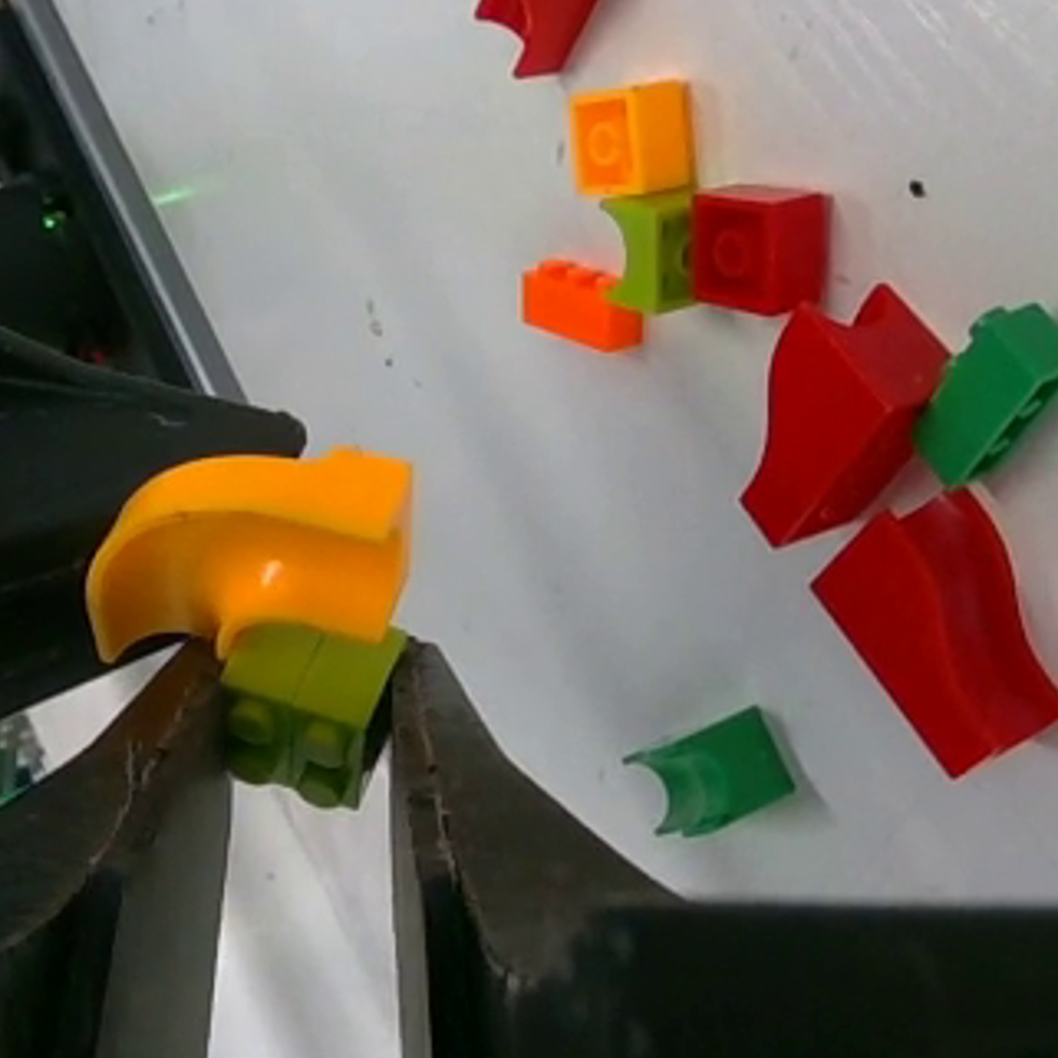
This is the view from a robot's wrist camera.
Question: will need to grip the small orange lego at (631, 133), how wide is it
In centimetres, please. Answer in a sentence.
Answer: The real-world width of the small orange lego at (631, 133) is close to 2 cm.

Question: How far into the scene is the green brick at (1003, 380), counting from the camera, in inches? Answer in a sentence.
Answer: Looking through the camera, the green brick at (1003, 380) is about 6 in away.

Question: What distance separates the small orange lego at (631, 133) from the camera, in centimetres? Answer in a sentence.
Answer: The camera sees the small orange lego at (631, 133) at a depth of 20 cm.

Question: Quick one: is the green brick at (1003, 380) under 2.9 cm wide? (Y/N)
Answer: Y

